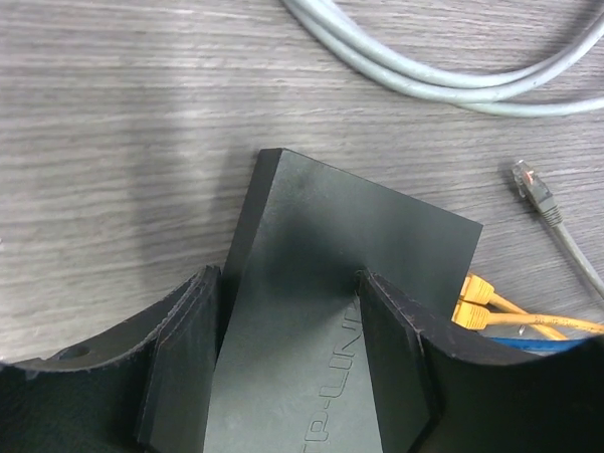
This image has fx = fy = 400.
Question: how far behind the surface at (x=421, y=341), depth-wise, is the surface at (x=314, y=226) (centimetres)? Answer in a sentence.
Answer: Subtracting the depth of the surface at (x=421, y=341) from that of the surface at (x=314, y=226) gives 5.8 centimeters.

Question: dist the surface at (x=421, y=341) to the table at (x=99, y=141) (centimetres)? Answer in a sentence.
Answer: The distance of the surface at (x=421, y=341) from the table at (x=99, y=141) is about 11.8 centimeters.

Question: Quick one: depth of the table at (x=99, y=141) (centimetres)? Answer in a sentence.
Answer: In this image, the depth of the table at (x=99, y=141) is roughly 13.2 centimeters.

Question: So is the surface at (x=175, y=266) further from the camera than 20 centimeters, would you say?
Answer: No.

